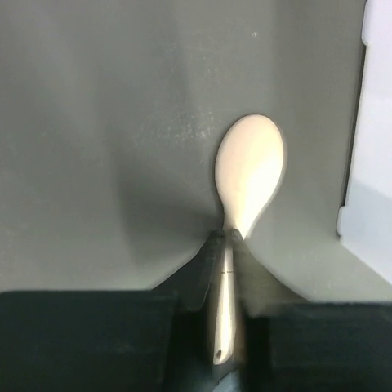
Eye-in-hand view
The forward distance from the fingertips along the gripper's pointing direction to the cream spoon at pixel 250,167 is 1.3 cm.
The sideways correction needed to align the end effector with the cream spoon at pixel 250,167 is 1.1 cm to the right.
